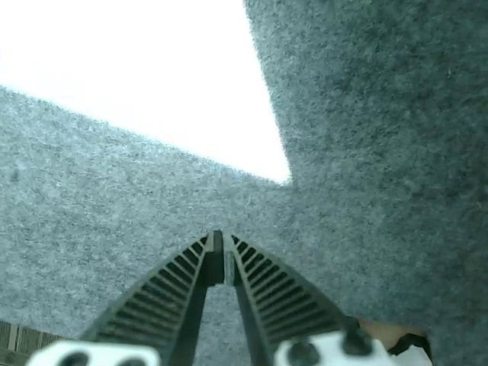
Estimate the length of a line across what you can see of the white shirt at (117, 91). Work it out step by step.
Physical span ≈ 14.5 cm
Endpoints: (17, 91), (266, 91)
Apparent span = 266 - 17 = 249 px
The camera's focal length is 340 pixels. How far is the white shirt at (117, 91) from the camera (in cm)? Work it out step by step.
Distance = focal length × physical span / apparent span = 340 × 14.5 / 249 = 19.8 cm
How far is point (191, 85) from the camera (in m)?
0.196
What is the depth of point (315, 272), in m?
0.235
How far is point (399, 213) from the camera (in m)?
0.220
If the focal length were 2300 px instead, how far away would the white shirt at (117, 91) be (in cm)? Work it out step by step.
Distance = focal length × physical span / apparent span = 2300 × 14.5 / 249 = 133.9 cm
